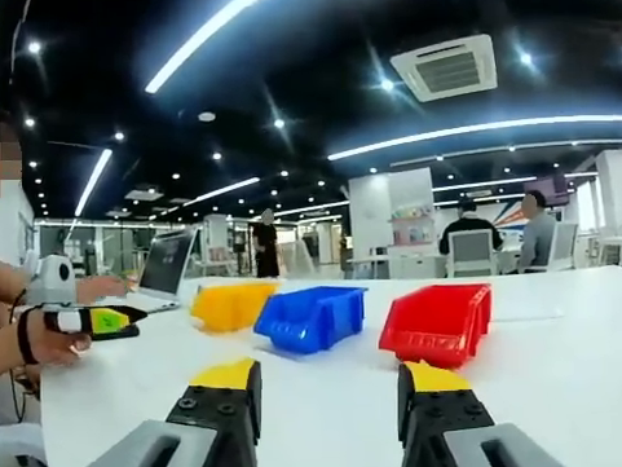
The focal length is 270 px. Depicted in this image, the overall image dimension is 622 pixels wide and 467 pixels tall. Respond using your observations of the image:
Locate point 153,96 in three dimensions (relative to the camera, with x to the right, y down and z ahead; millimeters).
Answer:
(-1868, -1593, 2503)

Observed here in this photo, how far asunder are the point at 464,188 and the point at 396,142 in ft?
7.27

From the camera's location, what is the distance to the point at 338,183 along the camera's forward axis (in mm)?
5211

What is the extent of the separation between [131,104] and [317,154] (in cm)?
305.7

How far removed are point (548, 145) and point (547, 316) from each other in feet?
18.11

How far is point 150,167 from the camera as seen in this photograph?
4.26 meters

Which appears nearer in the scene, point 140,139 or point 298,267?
point 298,267

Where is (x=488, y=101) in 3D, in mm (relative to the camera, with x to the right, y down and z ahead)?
(2288, -1757, 2711)

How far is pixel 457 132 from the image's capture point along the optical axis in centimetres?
348.1

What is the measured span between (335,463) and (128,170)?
5460mm

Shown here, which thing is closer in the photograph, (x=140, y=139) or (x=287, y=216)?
(x=140, y=139)

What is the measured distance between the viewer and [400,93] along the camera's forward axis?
2.81 m

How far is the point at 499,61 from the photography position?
193.5 centimetres

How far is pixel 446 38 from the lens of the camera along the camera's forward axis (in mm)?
1619

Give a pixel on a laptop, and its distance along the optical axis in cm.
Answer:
[167,271], 79.5 cm

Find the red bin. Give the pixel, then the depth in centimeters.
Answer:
(440, 324), 38.4 centimeters

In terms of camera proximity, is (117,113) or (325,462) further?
(117,113)

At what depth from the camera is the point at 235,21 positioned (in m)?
1.70

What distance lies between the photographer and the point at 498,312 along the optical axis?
428 mm
